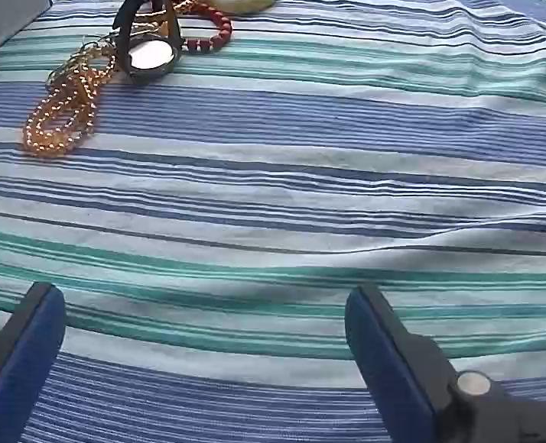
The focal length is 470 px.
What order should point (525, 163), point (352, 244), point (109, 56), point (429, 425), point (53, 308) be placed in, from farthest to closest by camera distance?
1. point (109, 56)
2. point (525, 163)
3. point (352, 244)
4. point (53, 308)
5. point (429, 425)

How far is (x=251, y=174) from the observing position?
0.933ft

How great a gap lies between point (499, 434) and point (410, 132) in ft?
0.869

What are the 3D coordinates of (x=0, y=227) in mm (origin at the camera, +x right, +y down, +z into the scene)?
(-166, 7, 255)

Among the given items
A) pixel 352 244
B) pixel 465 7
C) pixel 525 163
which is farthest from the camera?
pixel 465 7

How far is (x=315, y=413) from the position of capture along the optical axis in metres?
0.208

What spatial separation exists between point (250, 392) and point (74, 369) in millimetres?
87

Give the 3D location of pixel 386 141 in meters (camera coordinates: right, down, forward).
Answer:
(0.076, -0.051, 0.301)

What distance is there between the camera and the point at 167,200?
10.72 inches

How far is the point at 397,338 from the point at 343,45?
31.3 cm

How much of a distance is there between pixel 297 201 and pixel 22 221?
0.167 meters

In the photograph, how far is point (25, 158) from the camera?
0.939 feet

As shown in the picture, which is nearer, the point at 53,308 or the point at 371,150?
the point at 53,308

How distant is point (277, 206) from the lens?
0.272 metres

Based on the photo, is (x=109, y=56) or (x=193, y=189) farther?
(x=109, y=56)

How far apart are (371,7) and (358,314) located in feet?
1.186

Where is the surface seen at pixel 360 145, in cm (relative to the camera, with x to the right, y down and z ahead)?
(5.7, -4.8, 29.7)

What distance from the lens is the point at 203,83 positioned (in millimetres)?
330

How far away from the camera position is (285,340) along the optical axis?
22.9 centimetres

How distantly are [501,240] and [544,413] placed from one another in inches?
8.09

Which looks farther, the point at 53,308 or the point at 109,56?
the point at 109,56

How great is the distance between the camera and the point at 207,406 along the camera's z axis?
0.208m

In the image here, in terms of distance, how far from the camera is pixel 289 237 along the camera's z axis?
0.859ft
